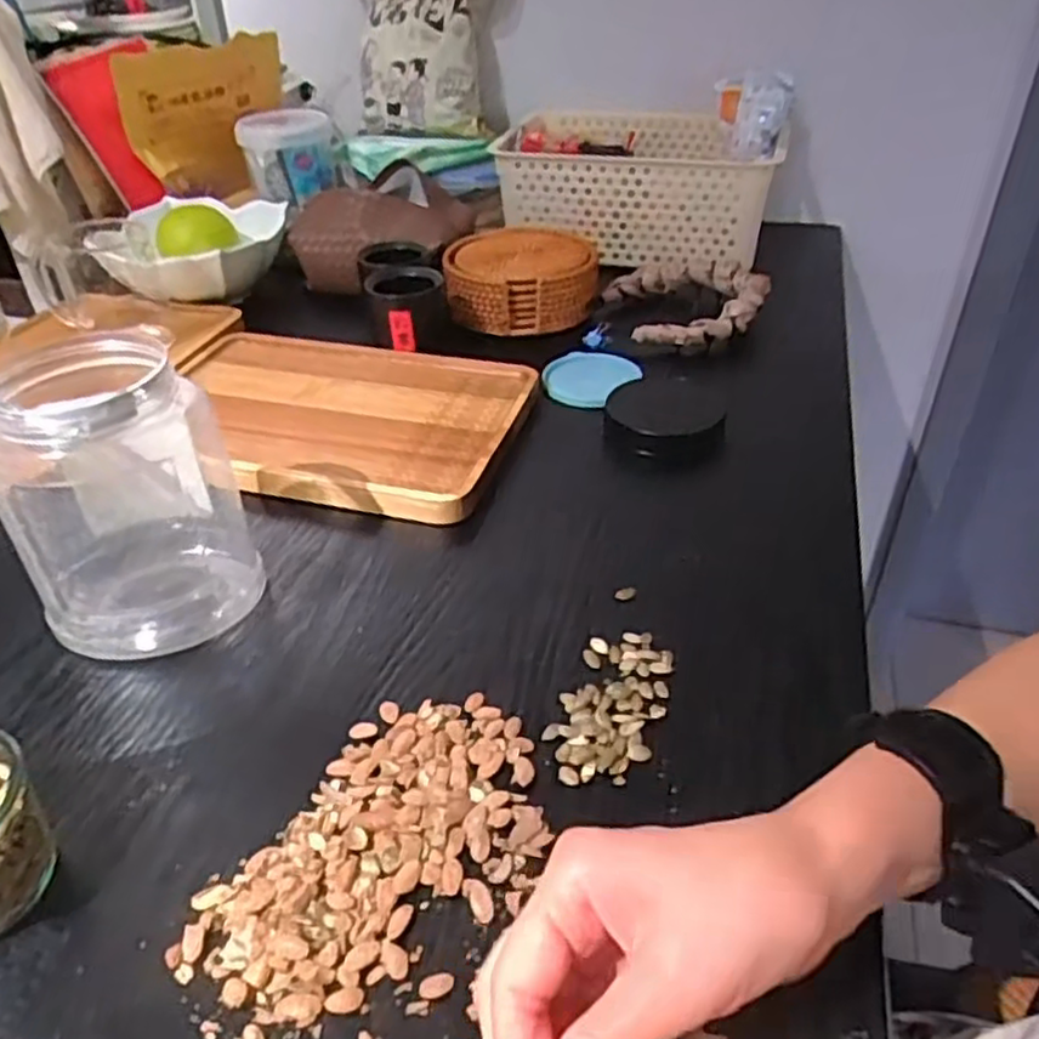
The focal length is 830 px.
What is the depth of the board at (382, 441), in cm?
64.5
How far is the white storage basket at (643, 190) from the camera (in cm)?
93.4
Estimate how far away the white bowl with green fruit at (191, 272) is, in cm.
83.9
